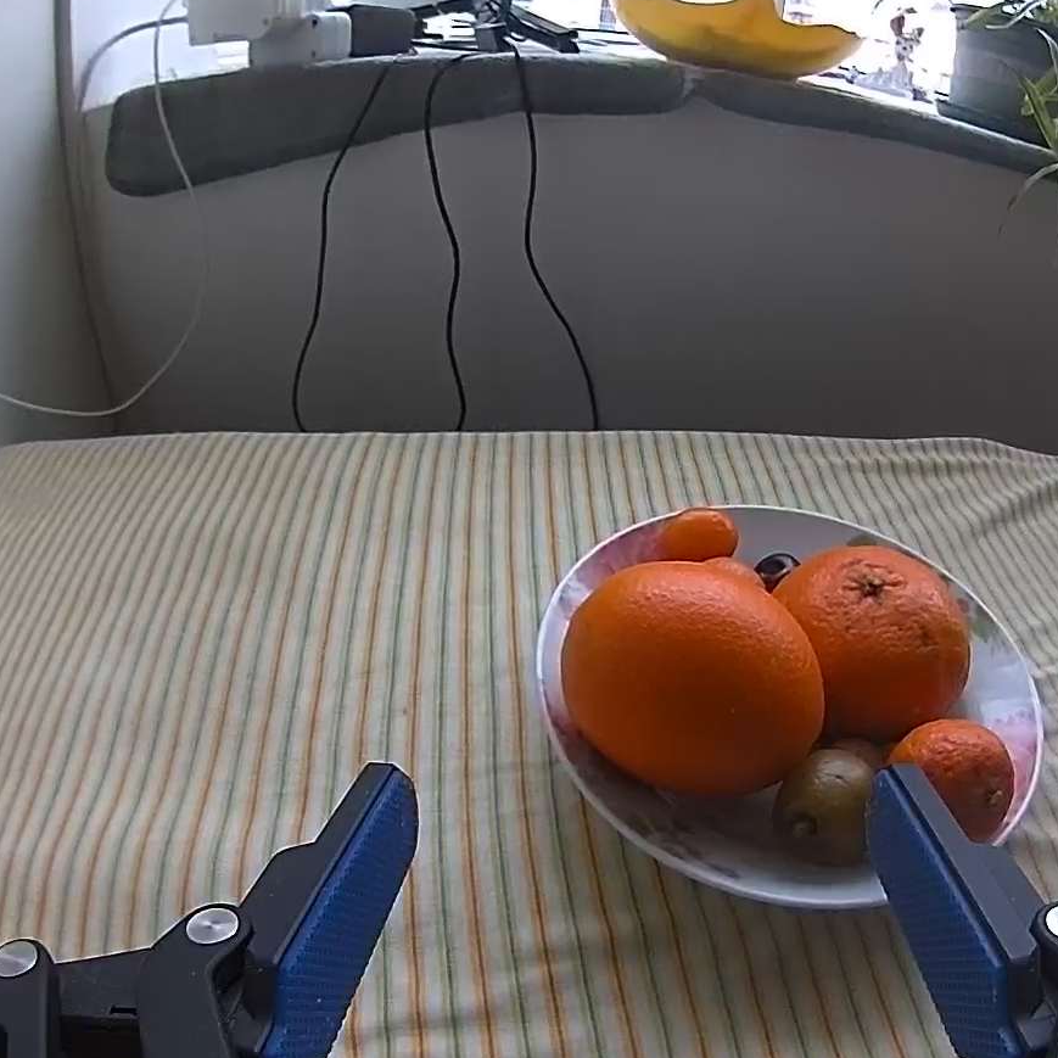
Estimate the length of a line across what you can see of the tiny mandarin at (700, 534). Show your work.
True span ≈ 3.0 cm
Opposite edges: (659, 534), (737, 534)
Span in pixels = 737 − 659 = 78 px
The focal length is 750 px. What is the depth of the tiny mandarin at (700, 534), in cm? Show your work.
Depth = focal length × true span / span in pixels = 750 × 3.0 / 78 = 28.8 cm
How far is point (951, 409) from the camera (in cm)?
61.6
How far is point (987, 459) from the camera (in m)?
0.421
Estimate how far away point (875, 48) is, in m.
0.937
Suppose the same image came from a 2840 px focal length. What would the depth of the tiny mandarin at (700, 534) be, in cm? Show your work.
Depth = focal length × true span / span in pixels = 2840 × 3.0 / 78 = 109.2 cm
